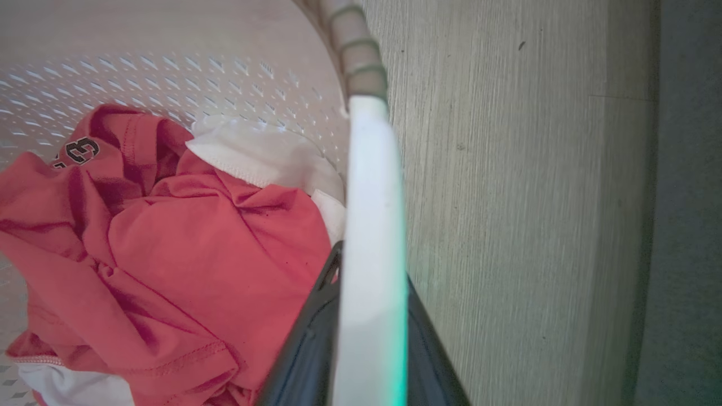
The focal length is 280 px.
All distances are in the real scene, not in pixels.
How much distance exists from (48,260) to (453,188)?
249 mm

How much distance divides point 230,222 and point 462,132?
0.548 ft

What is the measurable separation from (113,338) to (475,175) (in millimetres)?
238

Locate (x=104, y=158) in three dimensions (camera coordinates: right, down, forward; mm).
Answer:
(-156, -26, 166)

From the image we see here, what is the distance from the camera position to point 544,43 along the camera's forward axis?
197mm

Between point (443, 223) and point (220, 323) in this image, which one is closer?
point (220, 323)

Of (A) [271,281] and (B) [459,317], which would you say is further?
(B) [459,317]

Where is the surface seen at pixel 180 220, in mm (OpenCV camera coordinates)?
(-105, 12, 161)

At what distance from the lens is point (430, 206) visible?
202mm

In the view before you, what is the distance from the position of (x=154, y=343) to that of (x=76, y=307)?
46mm

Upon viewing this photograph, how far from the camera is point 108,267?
159 millimetres

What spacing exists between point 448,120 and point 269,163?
129 millimetres

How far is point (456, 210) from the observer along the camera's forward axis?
0.653ft

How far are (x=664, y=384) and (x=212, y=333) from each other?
281 millimetres

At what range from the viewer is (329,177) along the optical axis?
176 mm

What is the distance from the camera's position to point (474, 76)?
203 mm

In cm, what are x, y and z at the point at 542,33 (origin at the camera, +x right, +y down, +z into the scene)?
(13.1, -12.0, 19.7)

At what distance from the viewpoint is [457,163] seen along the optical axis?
201 millimetres

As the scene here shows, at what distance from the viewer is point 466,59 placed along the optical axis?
204 millimetres

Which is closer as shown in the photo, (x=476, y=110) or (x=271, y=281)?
(x=271, y=281)

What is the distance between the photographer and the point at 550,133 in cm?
19.5
